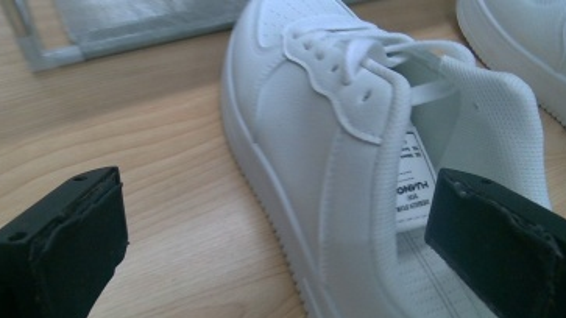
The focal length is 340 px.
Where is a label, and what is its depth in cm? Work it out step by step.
Pixel: (415, 190)
Endpoints: (410, 229), (421, 143)
Span in pixels = √((421 - 410)² + (229 - 143)²) = 87 px
True span ≈ 4.4 cm
Depth = focal length · true span / span in pixels = 340 · 4.4 / 87 = 17.2 cm
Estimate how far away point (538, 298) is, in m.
0.065
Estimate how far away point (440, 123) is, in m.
0.155
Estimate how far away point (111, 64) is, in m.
0.244
